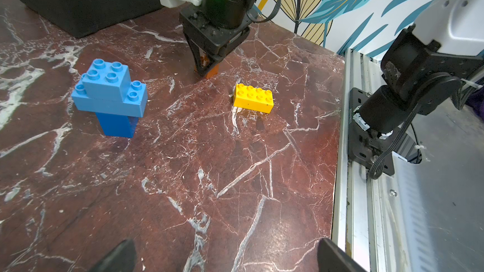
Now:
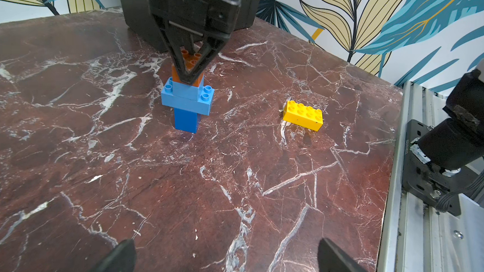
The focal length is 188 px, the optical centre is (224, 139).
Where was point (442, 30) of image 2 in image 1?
out of view
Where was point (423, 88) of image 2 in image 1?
[361, 54]
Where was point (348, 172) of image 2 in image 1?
[301, 152]
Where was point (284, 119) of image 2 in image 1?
[235, 105]
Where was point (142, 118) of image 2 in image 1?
[57, 131]
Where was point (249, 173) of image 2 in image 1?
[201, 175]
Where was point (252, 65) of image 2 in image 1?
hidden
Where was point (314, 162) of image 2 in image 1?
[268, 148]
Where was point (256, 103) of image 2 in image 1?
[203, 91]
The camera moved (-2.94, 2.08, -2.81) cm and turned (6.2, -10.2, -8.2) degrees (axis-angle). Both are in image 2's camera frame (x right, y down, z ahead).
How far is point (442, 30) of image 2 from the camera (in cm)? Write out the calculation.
Match in image 1: out of view, so can't triangulate
Depth by eye ≈ 45.2 cm
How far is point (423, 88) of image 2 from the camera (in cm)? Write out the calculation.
Match in image 1: (361, 54)
Lens distortion: small, but non-square pixels can throw off triangulation
Depth by eye ≈ 52.3 cm
